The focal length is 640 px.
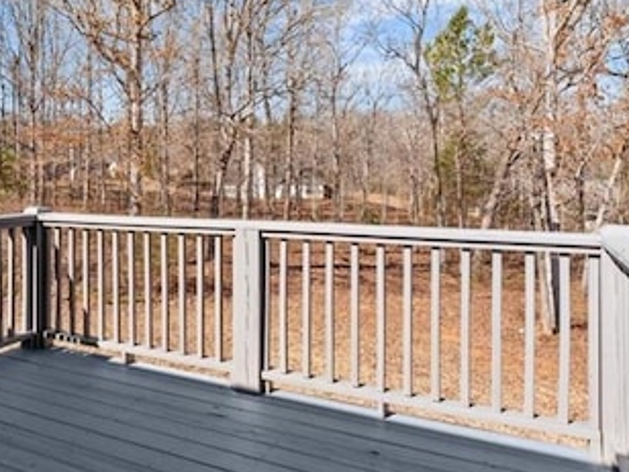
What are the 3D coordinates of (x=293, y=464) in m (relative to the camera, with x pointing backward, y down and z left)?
(-2.64, 0.89, 0.10)

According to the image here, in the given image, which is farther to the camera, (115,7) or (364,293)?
(364,293)

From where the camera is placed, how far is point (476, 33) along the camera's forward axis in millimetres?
12283

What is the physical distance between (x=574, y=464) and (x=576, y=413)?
186 inches

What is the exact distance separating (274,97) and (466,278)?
9.28 m

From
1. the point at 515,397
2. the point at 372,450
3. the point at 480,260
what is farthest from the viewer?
the point at 480,260

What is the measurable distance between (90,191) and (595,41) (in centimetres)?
970

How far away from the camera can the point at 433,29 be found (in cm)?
1320

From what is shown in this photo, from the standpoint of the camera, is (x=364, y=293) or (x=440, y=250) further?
(x=364, y=293)

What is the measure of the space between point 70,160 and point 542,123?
27.9 ft

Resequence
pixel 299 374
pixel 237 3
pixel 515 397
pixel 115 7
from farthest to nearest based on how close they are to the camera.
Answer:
pixel 237 3
pixel 115 7
pixel 515 397
pixel 299 374

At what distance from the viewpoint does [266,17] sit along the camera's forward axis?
36.9 feet

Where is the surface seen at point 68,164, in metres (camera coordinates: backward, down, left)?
(-12.85, -1.50, 5.22)

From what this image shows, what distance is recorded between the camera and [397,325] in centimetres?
982

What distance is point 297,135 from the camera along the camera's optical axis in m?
14.2

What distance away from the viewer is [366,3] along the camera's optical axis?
12798 mm

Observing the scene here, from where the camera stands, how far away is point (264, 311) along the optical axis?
3.40 metres

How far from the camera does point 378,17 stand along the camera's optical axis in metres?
13.1

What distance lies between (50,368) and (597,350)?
275 centimetres

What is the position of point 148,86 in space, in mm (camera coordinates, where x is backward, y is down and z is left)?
(-9710, -2364, 2629)

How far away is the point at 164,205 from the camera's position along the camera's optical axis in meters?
11.3

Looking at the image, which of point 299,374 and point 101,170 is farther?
point 101,170

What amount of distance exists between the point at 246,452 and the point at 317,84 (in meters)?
11.3
